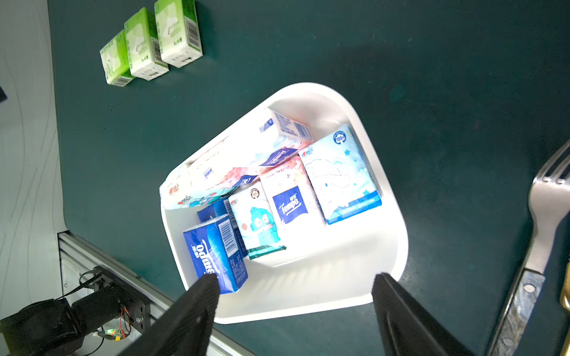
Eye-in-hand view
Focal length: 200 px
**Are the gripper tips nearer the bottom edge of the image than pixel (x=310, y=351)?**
no

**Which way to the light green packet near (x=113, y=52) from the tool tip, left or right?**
left

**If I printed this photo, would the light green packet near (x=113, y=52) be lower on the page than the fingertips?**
no

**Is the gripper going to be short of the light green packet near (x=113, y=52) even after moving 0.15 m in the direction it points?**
yes

